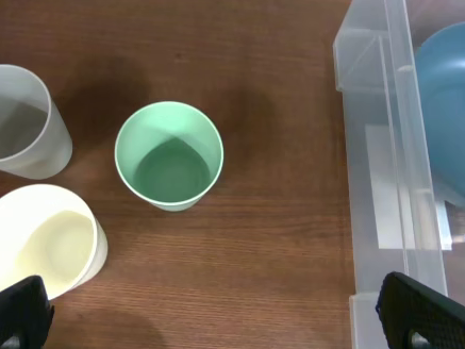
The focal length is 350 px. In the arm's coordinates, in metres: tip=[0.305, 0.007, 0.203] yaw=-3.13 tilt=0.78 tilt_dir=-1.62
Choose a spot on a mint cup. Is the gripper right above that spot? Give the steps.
Mint cup: pixel (168, 143)
Where the gripper would land: (201, 288)
Gap right in the picture ≈ -0.034 m
Gap up in the picture ≈ 0.125 m
Picture right, in the arm's axes = (cos(yaw), sin(yaw)) = (cos(-3.13), sin(-3.13)) = (-1.000, -0.012)
Picture up, in the arm's axes = (-sin(yaw), cos(yaw)) = (0.012, -1.000)
Move = gap right · picture right + gap up · picture up = -0.034 · (-1.000, -0.012) + 0.125 · (0.012, -1.000) = (0.036, -0.125) m
New position = tip + move = (0.305, 0.007) + (0.036, -0.125) = (0.341, -0.118) m
Length of the move = √(0.036² + (-0.125)²) = 0.130 m
Lined up (within 0.02 m)? 0.130 ≥ 0.02, so no
